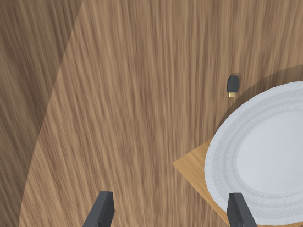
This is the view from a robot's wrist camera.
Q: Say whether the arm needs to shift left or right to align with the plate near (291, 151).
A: right
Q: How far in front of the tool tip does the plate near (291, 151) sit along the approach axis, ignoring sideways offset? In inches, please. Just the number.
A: 7.6
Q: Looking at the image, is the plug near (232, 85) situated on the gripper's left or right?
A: right
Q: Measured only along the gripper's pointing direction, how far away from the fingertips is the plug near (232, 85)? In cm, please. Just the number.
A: 18.5
